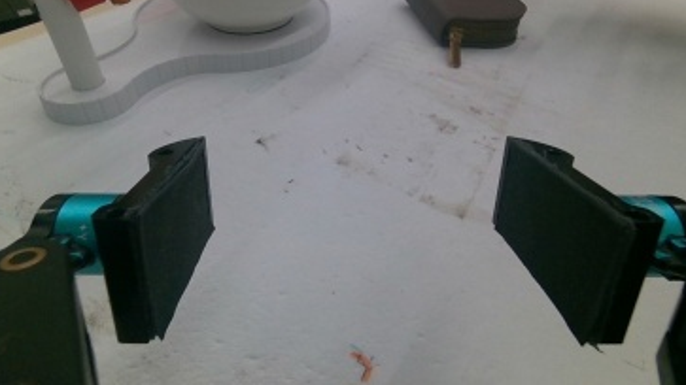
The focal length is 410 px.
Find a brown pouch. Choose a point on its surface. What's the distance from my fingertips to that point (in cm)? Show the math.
Where the fingertips would meet: pixel (352, 185), depth: about 11.4 cm
Brown pouch: pixel (454, 2), depth: about 35.5 cm
Ahead = object depth - fingertip depth = 35.5 - 11.4 = 24.1 cm
Right of the fingertips: about 10.9 cm
Down from the fingertips: about -14.3 cm
Total distance = sqrt(ahead^2 + right^2 + down^2) = sqrt(24.1^2 + 10.9^2 + (-14.3)^2) = 30.1 cm
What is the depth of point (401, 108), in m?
0.28
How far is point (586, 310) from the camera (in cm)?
7.5
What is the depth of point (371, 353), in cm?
15.3
